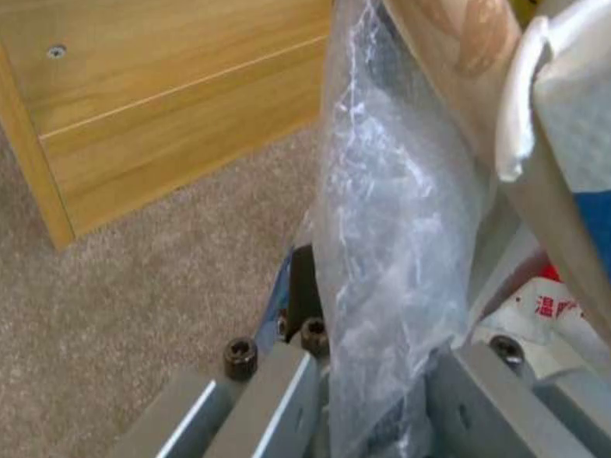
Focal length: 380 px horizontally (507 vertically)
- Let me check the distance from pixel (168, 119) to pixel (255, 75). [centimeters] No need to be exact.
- Just about 9 cm.
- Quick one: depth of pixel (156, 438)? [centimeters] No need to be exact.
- Depth: 7 cm.
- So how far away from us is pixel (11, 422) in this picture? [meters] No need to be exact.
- Approximately 0.28 m.
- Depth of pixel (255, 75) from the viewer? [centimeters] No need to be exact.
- Pixel (255, 75) sits about 39 cm away.
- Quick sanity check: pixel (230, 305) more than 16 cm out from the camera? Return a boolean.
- true
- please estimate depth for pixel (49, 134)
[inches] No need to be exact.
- The camera is 11 in from pixel (49, 134).
